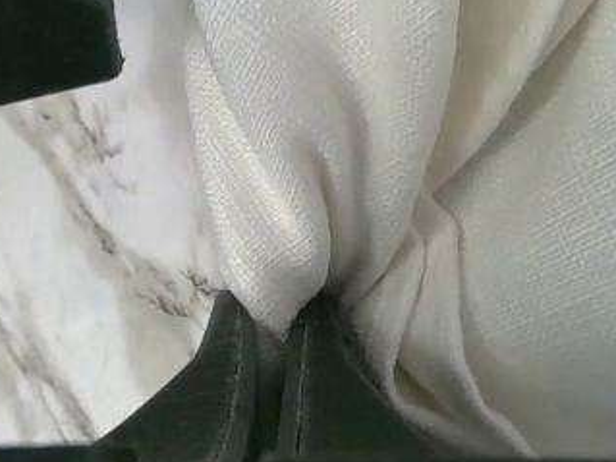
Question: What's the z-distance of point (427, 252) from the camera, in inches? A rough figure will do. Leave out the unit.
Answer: 5

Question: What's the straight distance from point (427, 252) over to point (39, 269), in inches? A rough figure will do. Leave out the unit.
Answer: 7

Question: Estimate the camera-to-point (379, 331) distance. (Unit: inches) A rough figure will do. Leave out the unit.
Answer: 5

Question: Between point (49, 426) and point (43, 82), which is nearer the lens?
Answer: point (43, 82)

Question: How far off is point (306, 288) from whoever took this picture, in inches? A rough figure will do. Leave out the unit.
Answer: 5

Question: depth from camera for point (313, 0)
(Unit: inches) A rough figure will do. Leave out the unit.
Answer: 4

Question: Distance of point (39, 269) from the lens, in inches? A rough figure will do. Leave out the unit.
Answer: 10

